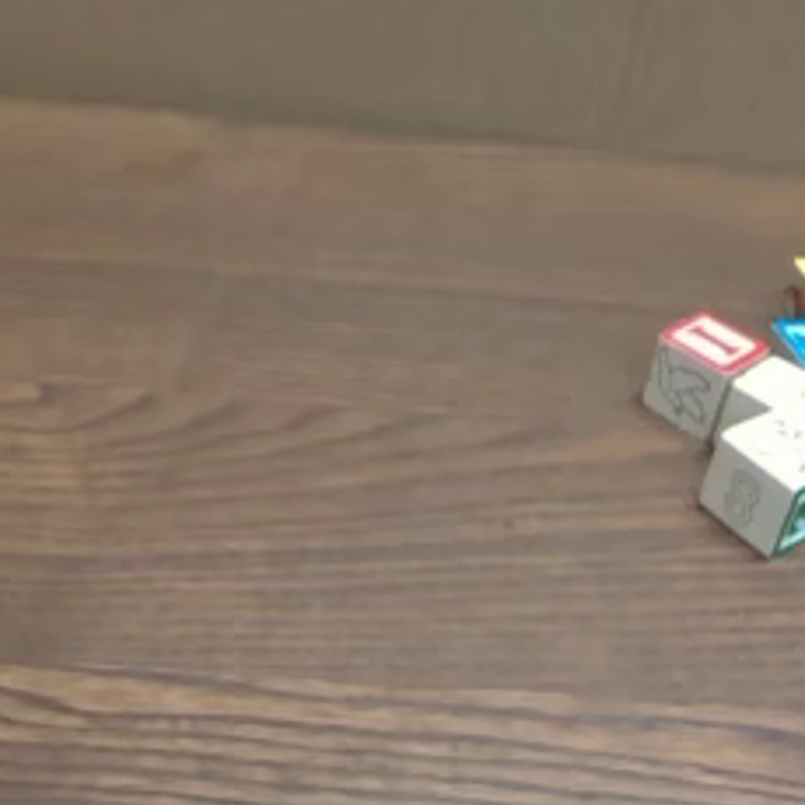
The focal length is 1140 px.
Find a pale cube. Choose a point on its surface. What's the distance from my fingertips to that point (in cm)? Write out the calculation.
Where the fingertips would meet: at (340, 682), depth ≈ 9.5 cm
Pale cube: at (708, 351), depth ≈ 40.4 cm
Forward = object depth - fingertip depth = 40.4 - 9.5 = 30.9 cm
Right of the fingertips ≈ 12.8 cm
Down from the fingertips ≈ -0.8 cm
Total distance = √(forward² + right² + down²) = √(30.9² + 12.8² + (-0.8)²) = 33.5 cm
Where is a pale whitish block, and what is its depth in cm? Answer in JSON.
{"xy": [778, 474], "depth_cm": 34.9}
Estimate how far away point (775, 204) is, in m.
0.590
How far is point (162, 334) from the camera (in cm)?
43.4
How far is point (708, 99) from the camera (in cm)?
61.9
